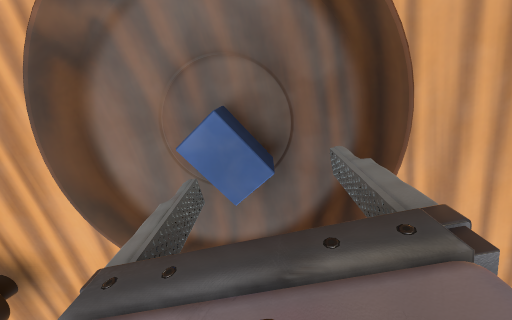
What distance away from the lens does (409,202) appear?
0.088 metres

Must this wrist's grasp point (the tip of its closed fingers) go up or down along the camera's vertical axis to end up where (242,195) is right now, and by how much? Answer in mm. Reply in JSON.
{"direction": "down", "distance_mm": 24}

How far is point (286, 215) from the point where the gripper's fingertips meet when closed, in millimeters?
121

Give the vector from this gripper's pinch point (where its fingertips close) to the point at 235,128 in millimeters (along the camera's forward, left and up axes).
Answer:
(41, 28, 46)

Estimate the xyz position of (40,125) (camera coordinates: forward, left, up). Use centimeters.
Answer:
(21.8, 21.1, 3.4)

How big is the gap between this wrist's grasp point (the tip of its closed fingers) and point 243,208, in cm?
12.1

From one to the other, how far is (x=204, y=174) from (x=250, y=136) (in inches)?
2.67

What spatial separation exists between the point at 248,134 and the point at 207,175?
0.066 m

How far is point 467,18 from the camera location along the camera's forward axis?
0.228 meters

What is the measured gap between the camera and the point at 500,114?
10.12 inches

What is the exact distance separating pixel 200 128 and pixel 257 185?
8.2 centimetres

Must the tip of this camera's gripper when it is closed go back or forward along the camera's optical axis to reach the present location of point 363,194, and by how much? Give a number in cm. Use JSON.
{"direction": "back", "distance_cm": 6.6}

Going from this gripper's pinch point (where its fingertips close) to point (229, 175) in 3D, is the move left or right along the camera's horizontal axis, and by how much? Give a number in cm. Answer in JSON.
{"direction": "left", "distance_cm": 3.4}

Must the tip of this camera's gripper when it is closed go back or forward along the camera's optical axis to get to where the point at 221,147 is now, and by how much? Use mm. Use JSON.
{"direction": "forward", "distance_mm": 36}

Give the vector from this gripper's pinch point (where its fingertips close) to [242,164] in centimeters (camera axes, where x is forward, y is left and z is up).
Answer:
(4.1, 2.0, 0.9)

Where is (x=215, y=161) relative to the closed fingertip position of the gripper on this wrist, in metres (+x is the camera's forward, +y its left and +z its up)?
(0.041, 0.048, 0.012)

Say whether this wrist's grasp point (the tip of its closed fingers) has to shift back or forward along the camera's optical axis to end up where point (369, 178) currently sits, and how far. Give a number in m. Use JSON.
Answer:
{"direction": "back", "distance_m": 0.070}

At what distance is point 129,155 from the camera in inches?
10.65

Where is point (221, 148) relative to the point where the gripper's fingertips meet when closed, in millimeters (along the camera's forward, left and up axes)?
(36, 41, 25)

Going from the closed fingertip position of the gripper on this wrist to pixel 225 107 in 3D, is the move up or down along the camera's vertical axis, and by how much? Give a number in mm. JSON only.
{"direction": "up", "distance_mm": 75}
